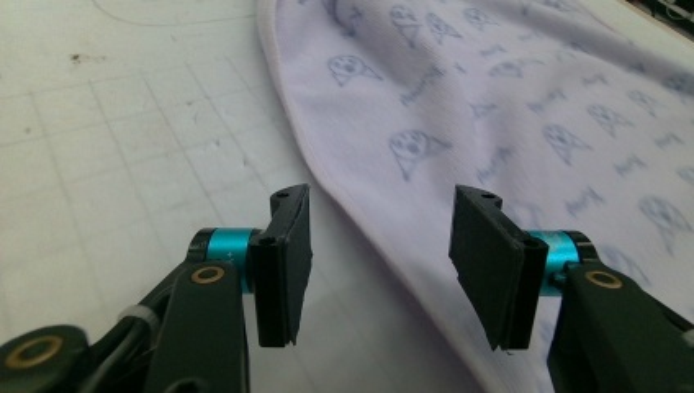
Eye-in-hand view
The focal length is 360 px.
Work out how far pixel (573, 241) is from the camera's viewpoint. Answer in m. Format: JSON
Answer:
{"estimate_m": 0.078}
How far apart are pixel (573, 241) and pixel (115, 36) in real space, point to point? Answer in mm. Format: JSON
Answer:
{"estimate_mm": 199}
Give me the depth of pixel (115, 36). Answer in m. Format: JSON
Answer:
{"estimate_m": 0.165}
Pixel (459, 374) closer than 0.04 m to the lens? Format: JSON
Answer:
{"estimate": false}
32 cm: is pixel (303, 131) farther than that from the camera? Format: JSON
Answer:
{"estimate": false}
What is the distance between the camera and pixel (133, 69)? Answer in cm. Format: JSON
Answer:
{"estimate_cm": 15.5}
